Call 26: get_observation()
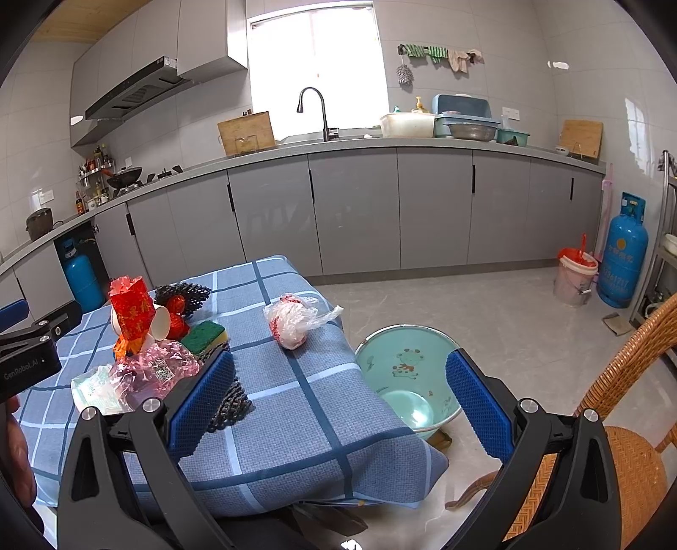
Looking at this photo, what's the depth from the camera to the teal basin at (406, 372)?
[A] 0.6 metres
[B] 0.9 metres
A
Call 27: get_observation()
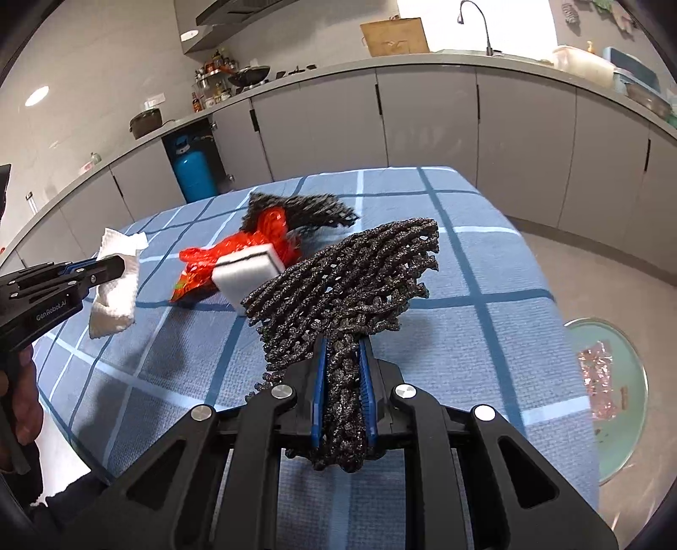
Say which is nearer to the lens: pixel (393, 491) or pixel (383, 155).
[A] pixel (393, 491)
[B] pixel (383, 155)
A
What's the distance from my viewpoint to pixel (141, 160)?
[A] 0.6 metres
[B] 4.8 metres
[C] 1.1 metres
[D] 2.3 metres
C
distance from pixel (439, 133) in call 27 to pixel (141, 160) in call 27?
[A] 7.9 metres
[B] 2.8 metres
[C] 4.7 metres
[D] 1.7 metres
D
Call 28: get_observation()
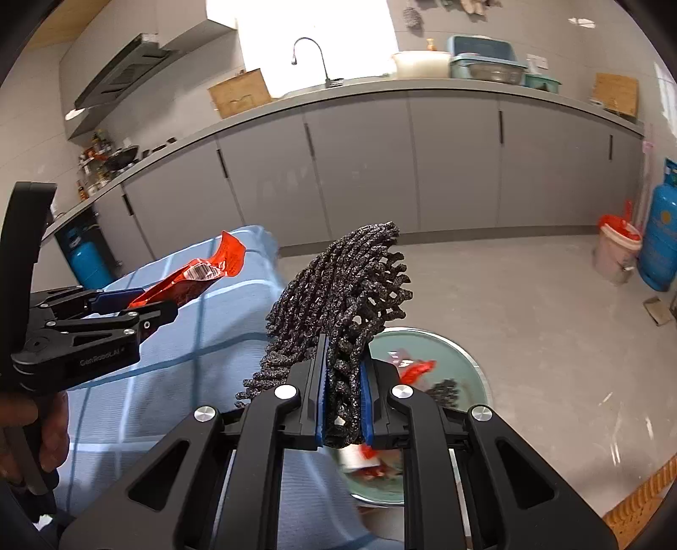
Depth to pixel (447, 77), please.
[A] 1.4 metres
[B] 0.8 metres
B
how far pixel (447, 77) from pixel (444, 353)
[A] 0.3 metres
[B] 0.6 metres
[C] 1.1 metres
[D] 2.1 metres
C
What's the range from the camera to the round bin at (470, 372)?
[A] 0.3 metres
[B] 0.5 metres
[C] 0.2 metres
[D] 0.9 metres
A
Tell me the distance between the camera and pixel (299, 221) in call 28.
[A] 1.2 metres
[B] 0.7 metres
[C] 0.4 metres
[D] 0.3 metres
A
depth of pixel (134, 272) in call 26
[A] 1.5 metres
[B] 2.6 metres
A
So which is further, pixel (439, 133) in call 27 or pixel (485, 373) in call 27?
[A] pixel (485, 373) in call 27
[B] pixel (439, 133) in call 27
B
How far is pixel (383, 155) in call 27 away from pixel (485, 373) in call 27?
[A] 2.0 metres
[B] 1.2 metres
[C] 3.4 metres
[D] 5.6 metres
B
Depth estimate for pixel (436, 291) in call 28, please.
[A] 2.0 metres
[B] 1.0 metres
B
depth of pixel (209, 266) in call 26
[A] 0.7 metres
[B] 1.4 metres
B
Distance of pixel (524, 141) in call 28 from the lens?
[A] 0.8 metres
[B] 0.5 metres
A
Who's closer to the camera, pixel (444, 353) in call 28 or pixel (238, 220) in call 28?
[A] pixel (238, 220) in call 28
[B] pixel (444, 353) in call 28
B
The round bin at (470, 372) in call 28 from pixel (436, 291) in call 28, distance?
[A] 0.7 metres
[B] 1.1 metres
A
